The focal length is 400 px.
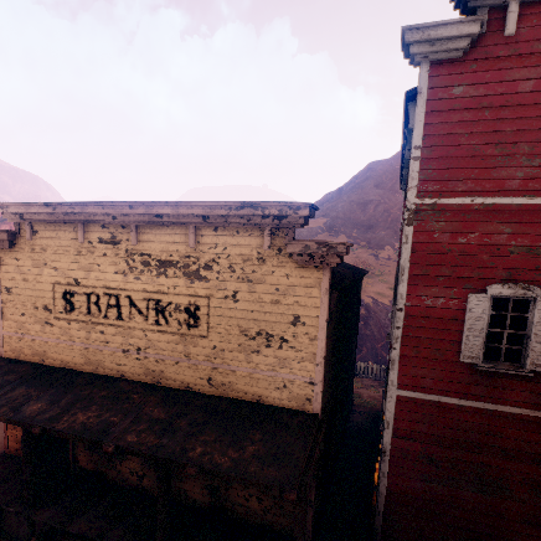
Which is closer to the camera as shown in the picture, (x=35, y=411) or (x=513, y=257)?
(x=513, y=257)

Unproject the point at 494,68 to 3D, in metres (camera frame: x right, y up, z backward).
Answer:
(4.04, 3.62, -7.94)

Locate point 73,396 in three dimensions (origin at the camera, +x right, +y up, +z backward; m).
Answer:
(-5.05, -3.24, -9.58)

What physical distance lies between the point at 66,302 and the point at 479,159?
34.8ft

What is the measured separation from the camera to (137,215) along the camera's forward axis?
990cm

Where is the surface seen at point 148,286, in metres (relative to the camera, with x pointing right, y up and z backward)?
(-3.20, -0.43, -10.12)

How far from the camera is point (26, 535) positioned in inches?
366

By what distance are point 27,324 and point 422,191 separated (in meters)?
11.2

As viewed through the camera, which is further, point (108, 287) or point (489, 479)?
point (108, 287)

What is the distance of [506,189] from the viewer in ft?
26.0

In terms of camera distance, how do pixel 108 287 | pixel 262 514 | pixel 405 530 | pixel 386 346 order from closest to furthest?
1. pixel 405 530
2. pixel 262 514
3. pixel 108 287
4. pixel 386 346

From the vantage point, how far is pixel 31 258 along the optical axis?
11221mm

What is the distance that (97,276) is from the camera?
34.7 feet

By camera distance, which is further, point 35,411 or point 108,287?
point 108,287

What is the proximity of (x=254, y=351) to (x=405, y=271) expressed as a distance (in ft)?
12.4

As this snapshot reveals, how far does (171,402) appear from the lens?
30.6 ft

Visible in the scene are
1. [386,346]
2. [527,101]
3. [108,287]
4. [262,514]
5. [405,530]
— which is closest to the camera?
[527,101]

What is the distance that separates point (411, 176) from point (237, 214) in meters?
3.65

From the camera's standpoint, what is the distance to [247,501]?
951 centimetres

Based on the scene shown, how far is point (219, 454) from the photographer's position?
7.58 meters

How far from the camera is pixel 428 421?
837cm

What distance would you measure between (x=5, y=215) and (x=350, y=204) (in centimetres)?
4805

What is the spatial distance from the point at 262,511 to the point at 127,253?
7.43 meters
